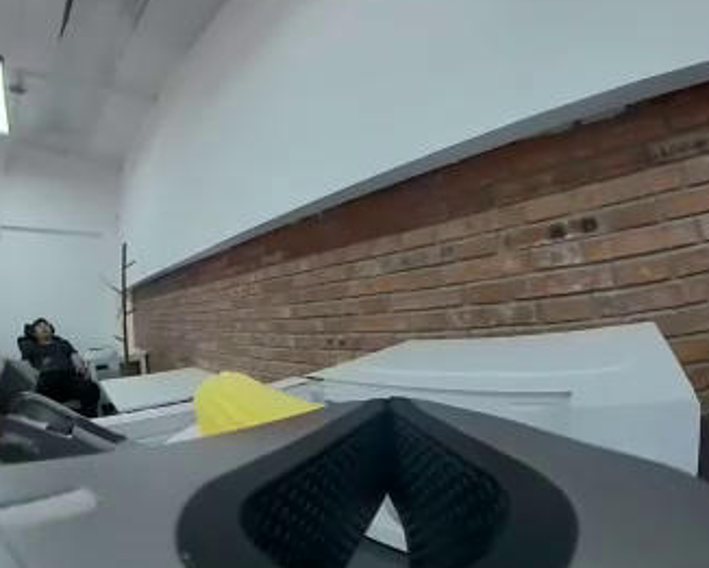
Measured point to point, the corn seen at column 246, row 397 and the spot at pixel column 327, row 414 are 117 mm apart.
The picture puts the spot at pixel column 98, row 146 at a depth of 3361 mm.
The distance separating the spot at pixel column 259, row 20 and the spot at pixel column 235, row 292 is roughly 1368 mm.
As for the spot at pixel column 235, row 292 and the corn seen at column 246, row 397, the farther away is the spot at pixel column 235, row 292.
